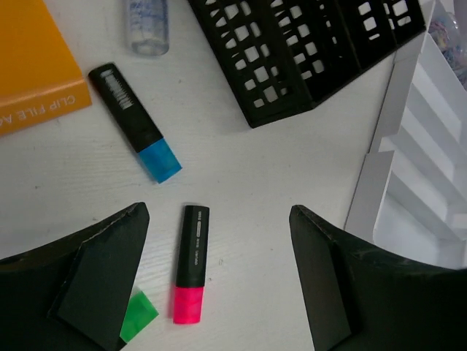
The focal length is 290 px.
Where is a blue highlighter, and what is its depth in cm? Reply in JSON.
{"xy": [135, 121], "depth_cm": 23.5}
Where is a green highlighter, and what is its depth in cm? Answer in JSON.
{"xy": [139, 316], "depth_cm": 23.0}
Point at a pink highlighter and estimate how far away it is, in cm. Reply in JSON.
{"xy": [191, 263], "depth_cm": 25.5}
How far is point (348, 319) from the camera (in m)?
0.077
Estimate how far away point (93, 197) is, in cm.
23.0
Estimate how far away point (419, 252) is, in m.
0.484
